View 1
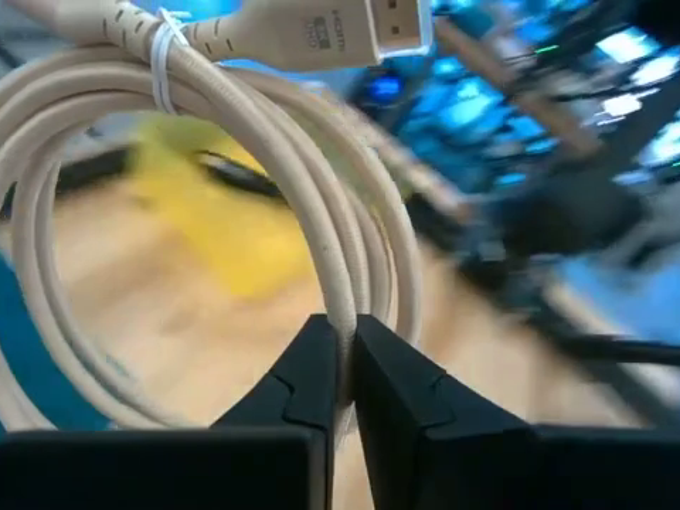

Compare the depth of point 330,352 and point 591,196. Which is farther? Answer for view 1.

Point 591,196

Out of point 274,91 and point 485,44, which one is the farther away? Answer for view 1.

Point 485,44

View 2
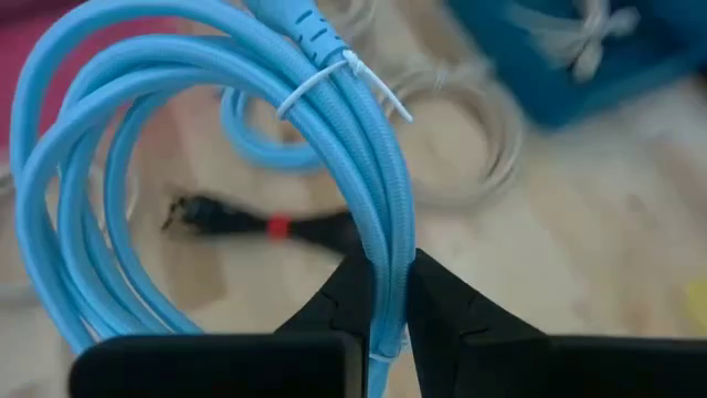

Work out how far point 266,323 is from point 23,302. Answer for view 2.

20.8 cm

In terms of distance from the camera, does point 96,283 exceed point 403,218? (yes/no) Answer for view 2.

Yes

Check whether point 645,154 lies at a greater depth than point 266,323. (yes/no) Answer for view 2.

Yes

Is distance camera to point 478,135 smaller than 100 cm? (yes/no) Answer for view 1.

No

